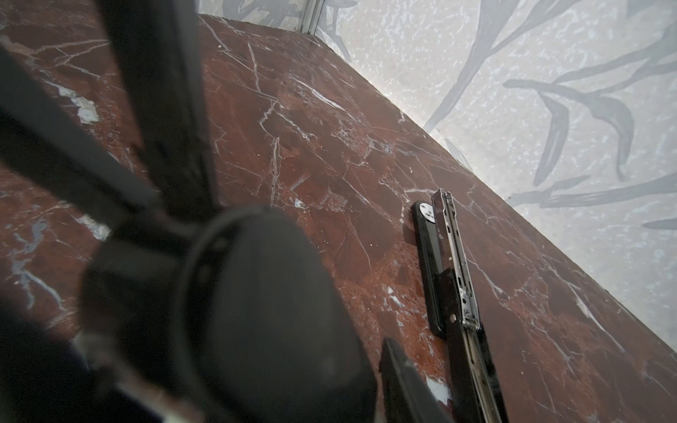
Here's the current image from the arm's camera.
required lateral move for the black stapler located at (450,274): right
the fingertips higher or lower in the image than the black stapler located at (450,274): lower
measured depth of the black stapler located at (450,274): 0.207 m
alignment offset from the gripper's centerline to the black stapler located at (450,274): right 0.107 m, down 0.050 m
